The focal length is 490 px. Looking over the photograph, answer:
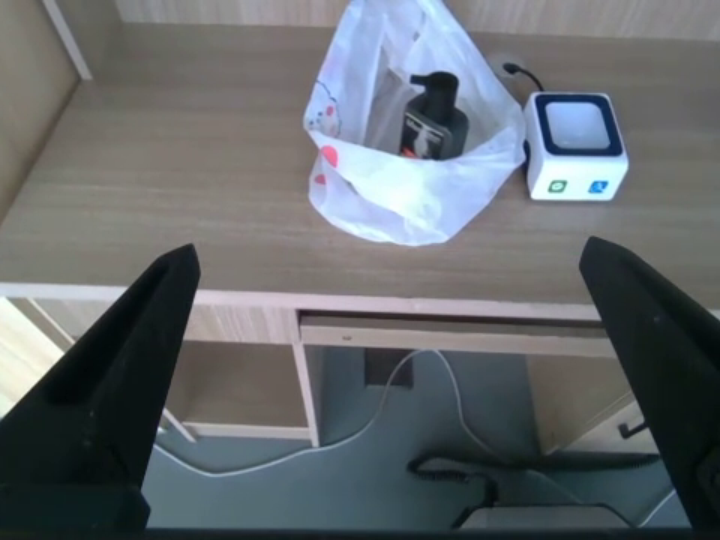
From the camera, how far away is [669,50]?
0.752 metres

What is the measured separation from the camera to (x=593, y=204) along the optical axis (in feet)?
1.859

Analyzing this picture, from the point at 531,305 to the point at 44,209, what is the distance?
1.699 feet

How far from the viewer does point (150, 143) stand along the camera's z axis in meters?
0.590

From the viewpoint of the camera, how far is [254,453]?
1.071 m

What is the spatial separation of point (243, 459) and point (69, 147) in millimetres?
742

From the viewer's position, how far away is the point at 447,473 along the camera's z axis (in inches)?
41.39

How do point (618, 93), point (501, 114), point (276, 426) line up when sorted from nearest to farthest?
1. point (501, 114)
2. point (618, 93)
3. point (276, 426)

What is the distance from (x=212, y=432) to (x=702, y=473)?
1.082 meters

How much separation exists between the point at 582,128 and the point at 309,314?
36.1 centimetres

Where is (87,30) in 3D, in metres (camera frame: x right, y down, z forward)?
(-0.358, -0.314, 0.641)

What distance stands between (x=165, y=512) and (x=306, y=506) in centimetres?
29.1

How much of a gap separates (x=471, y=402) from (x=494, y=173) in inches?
30.69

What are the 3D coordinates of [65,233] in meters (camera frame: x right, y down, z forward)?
(-0.308, -0.038, 0.507)

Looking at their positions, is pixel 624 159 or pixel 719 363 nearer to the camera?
pixel 719 363

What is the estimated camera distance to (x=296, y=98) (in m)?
0.650

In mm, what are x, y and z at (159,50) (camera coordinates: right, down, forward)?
(-286, -313, 701)

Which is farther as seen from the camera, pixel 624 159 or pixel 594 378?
pixel 594 378

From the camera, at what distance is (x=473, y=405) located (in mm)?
1152

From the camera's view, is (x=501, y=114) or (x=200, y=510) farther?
(x=200, y=510)

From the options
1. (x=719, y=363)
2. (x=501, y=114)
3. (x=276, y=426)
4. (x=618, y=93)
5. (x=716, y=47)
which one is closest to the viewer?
(x=719, y=363)

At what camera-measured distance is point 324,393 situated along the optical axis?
1151 mm

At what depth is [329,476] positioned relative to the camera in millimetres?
1050
